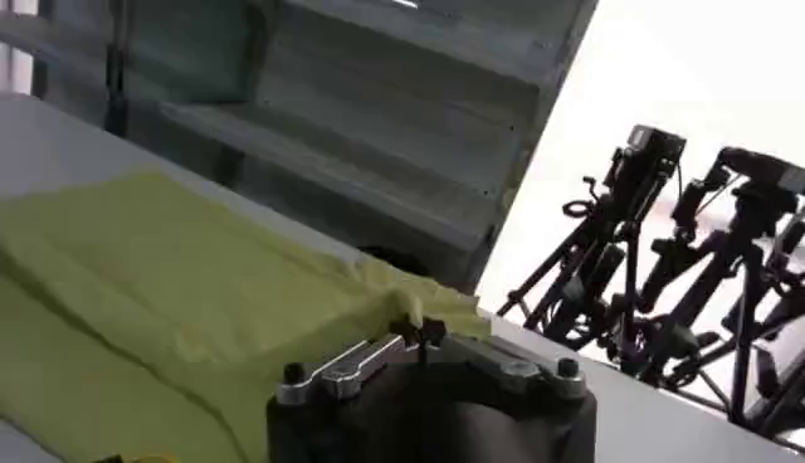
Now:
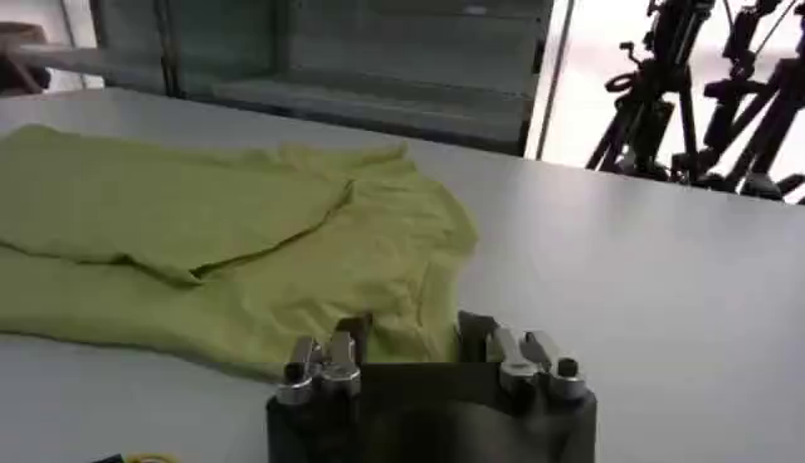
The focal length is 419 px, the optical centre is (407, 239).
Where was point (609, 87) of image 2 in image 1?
[565, 209]
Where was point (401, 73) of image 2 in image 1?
[370, 140]
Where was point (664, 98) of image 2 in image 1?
[619, 245]
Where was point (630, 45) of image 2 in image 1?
[592, 181]
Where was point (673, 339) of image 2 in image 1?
out of view
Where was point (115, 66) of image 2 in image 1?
[52, 48]
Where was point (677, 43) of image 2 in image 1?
[637, 202]
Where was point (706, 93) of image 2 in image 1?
[652, 248]
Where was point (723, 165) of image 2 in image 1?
[656, 314]
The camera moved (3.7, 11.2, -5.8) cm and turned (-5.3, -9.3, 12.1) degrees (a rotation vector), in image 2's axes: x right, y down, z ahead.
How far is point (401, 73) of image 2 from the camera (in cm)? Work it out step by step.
In image 1: (370, 140)
Lens distortion: small
Corrected for the turn = (370, 140) rotated by (5.3, 9.3, -12.1) degrees = (413, 102)
Disparity in y = 102 - 73 = 29 px
Pixels from centre = 102 - 239 = -137 px
Depth = (focal length · move down - pixels from centre · move ahead) / disparity = (419 · 11.2 - (-137) · (-5.8)) / 29 = (4692.8 - 794.6) / 29 = 3898.2 / 29 = 134.4 cm
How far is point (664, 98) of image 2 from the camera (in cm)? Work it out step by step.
In image 1: (619, 245)
Lens distortion: small
Corrected for the turn = (619, 245) rotated by (5.3, 9.3, -12.1) degrees = (706, 148)
Disparity in y = 148 - 98 = 50 px
Pixels from centre = 148 - 239 = -91 px
Depth = (focal length · move down - pixels from centre · move ahead) / disparity = (419 · 11.2 - (-91) · (-5.8)) / 50 = (4692.8 - 527.8) / 50 = 4165 / 50 = 83.3 cm
